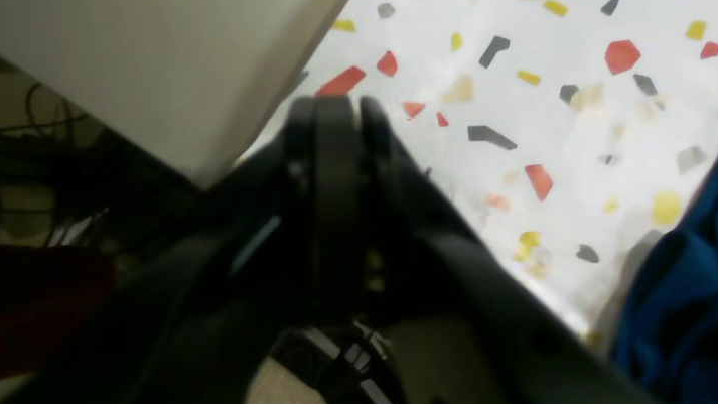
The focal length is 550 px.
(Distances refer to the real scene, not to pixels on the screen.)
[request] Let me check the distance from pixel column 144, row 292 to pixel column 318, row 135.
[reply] about 4.7 cm
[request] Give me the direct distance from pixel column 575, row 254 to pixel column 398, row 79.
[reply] about 9.7 cm
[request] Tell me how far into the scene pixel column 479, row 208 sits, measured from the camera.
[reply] about 22.0 cm
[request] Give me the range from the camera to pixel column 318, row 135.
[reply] about 10.5 cm
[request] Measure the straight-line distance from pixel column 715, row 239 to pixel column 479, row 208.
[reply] about 8.8 cm
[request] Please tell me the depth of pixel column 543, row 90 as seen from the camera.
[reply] about 22.0 cm
